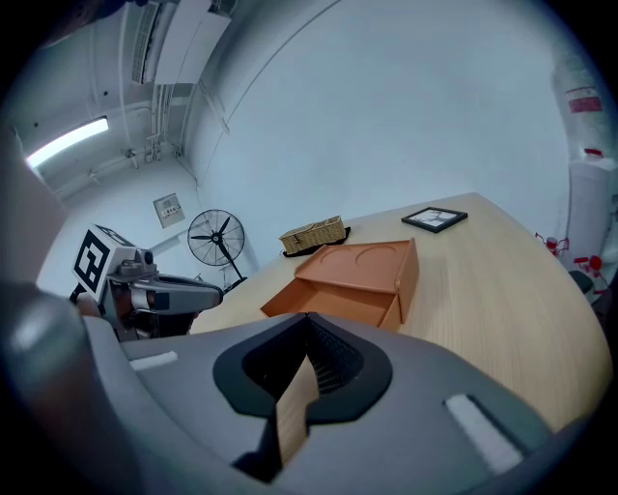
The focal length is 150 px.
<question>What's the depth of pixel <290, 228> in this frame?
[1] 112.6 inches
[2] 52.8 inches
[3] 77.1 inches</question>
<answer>2</answer>
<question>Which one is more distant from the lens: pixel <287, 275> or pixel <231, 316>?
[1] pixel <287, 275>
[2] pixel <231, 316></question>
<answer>1</answer>
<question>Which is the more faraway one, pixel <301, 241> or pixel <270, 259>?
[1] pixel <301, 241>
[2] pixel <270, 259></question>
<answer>2</answer>
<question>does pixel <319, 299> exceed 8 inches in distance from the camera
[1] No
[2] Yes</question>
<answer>2</answer>
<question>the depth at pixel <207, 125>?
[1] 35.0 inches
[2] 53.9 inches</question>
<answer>2</answer>
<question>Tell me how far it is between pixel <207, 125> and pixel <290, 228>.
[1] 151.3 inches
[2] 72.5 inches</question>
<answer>2</answer>
